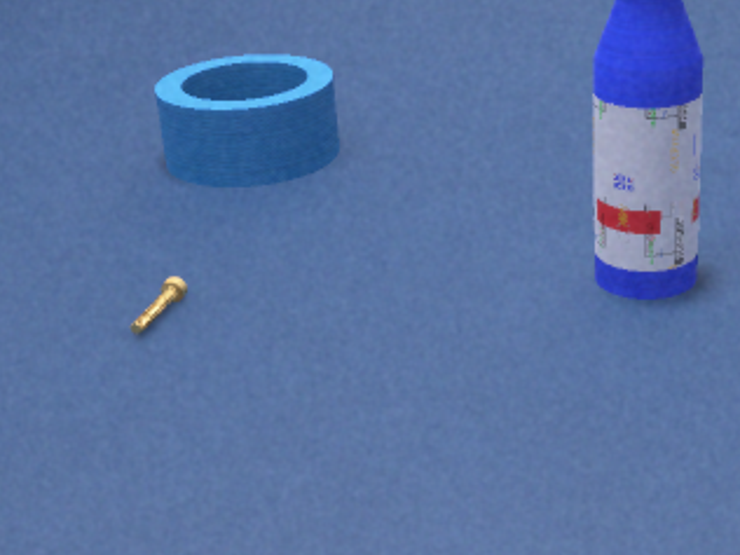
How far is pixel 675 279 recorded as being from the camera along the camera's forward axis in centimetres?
62.5

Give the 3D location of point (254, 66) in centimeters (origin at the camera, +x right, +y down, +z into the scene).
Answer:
(-7.2, -13.3, 85.5)

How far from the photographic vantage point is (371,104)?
2.995 feet

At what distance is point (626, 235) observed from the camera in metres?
0.62

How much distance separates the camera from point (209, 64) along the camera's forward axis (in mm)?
855

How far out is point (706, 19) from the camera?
104.5cm

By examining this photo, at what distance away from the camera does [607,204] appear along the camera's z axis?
0.62m

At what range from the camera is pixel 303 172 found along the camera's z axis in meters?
0.80

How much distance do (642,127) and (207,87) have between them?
34.6 centimetres

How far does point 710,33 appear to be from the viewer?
101.0 cm

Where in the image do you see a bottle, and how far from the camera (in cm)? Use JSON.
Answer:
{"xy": [647, 132], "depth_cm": 59.0}

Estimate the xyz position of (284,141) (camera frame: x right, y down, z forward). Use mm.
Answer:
(-49, -79, 787)

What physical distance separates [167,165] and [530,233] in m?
0.24
